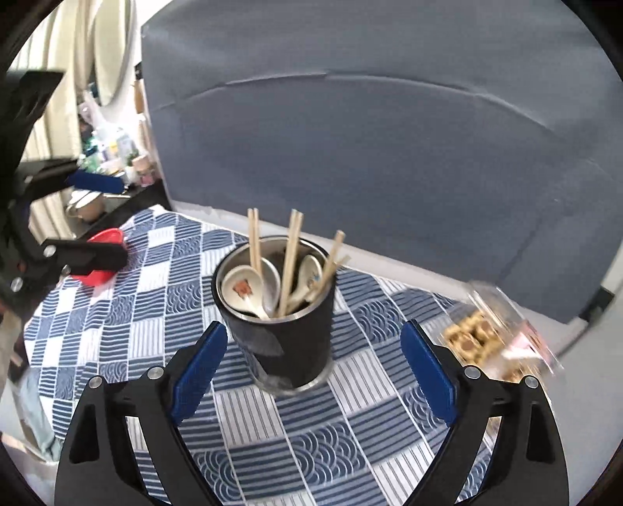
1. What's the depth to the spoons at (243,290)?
Its depth is about 8.4 in.
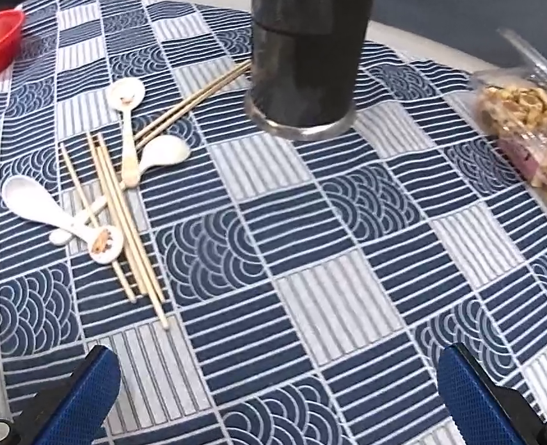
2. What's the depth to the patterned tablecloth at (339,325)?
Its depth is about 10.7 in.
